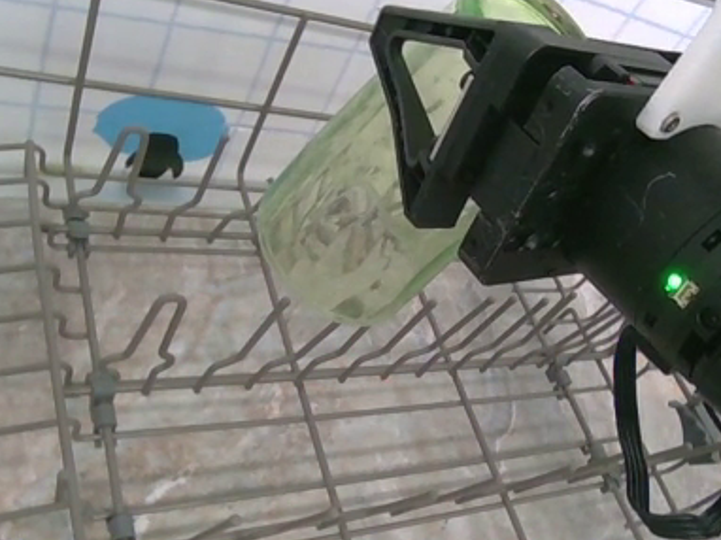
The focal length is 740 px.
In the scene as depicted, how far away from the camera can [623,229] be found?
0.659 ft

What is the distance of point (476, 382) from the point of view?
523 millimetres

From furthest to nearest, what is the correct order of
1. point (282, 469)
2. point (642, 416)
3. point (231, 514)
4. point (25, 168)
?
point (642, 416), point (25, 168), point (282, 469), point (231, 514)

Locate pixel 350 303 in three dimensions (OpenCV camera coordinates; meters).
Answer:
(-0.004, 0.014, 0.308)

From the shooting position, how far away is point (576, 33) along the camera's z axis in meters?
0.270

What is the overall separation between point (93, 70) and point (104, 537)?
0.917 ft

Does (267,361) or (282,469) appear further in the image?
(267,361)

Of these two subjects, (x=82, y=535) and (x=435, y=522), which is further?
(x=435, y=522)

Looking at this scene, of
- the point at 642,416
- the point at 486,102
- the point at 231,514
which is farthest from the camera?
the point at 642,416

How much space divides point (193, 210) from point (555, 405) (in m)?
0.296

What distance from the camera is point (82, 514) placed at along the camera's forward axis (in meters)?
0.312

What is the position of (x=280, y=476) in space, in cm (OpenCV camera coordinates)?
(-4.5, 11.7, 41.3)

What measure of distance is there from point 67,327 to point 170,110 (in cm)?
17.3

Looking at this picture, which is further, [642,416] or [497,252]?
[642,416]

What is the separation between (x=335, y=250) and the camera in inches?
11.86

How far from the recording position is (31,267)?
0.418m

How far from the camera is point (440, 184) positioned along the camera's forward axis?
222mm

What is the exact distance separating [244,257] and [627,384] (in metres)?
0.323

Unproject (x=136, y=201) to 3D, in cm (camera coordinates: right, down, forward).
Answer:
(-15.3, -4.6, 51.5)

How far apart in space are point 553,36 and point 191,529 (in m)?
0.296

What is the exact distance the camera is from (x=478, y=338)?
0.551m

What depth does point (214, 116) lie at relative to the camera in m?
0.524

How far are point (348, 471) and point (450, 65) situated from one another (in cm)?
26.5
